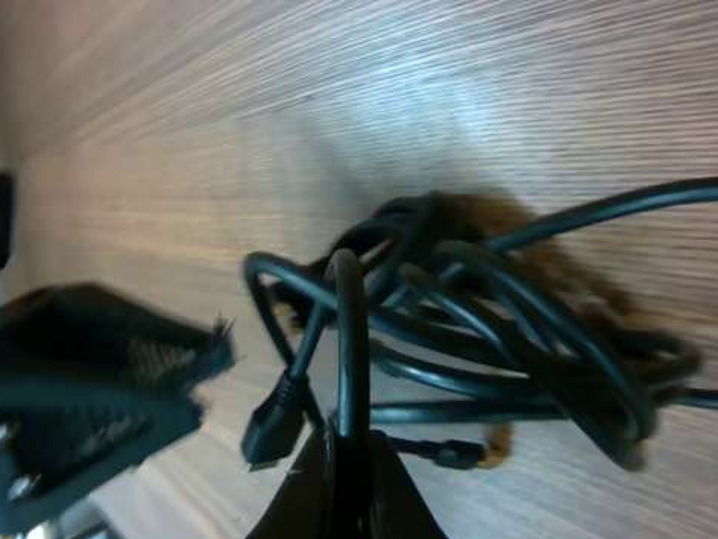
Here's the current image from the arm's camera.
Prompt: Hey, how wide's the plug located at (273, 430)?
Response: 1.9 cm

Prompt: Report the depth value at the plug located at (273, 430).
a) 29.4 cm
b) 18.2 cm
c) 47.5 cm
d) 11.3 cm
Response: b)

